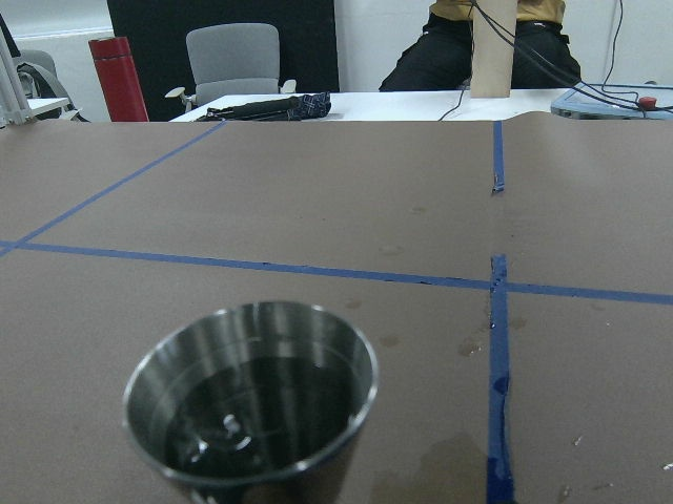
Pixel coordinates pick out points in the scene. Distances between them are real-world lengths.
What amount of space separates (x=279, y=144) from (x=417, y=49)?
1062 mm

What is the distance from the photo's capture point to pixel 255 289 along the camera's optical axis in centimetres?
33.7

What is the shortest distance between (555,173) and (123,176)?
0.470 metres

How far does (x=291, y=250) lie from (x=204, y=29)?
7.355 ft

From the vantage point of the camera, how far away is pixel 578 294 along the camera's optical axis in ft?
0.994

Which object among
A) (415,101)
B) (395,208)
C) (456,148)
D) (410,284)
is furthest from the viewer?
(415,101)

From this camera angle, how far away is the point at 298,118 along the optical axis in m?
1.075

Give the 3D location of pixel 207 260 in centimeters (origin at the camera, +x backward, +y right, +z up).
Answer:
(-37.7, -10.0, -0.5)

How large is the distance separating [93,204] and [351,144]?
301 mm

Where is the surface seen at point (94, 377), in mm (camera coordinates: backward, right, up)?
(-270, -135, -68)

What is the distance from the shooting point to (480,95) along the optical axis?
1.196 meters

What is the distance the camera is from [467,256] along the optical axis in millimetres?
353

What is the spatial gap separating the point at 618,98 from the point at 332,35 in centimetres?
165.3

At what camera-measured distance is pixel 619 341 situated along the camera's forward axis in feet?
0.864

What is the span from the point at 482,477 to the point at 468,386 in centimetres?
5.1

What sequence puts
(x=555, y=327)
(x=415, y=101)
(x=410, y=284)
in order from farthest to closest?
(x=415, y=101) → (x=410, y=284) → (x=555, y=327)

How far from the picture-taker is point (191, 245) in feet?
1.319

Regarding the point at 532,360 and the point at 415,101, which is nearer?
the point at 532,360

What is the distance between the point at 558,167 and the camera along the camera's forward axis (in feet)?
1.603

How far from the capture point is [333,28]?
7.480ft

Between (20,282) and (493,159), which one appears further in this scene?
(493,159)

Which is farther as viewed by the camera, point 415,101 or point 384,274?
point 415,101

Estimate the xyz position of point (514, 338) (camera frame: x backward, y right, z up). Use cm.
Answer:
(-27.2, 9.9, -4.7)
